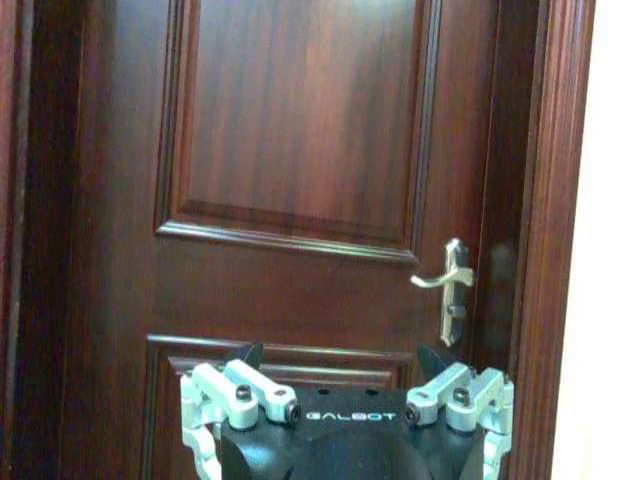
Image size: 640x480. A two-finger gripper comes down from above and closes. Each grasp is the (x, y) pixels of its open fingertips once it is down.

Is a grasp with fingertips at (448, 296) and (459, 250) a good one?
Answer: Yes

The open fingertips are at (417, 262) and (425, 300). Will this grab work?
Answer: Yes

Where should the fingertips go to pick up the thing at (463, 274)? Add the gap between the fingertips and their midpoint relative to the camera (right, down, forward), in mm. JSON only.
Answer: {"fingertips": [[434, 265], [434, 290]], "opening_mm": 33, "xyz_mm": [187, 43, 556]}

